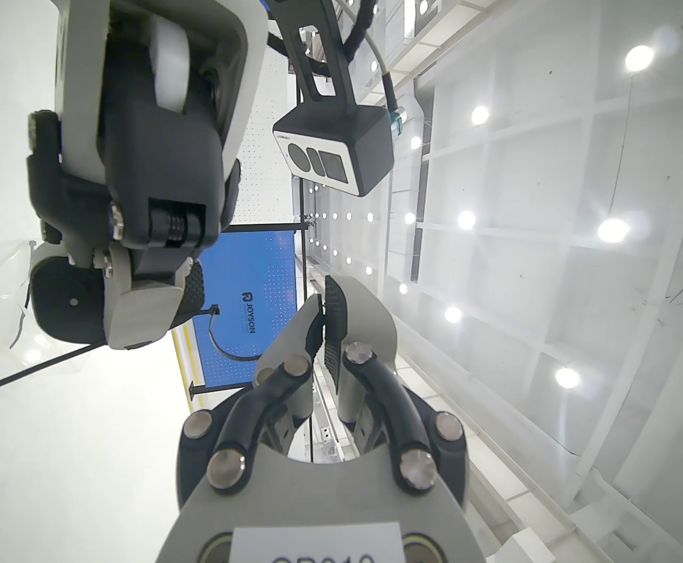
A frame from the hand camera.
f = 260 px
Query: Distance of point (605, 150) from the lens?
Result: 2.32 m
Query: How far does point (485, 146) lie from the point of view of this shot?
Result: 3.55 m
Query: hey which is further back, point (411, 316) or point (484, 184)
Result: point (411, 316)
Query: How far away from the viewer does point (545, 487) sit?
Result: 3.19 m
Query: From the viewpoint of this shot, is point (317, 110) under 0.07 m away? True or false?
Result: false
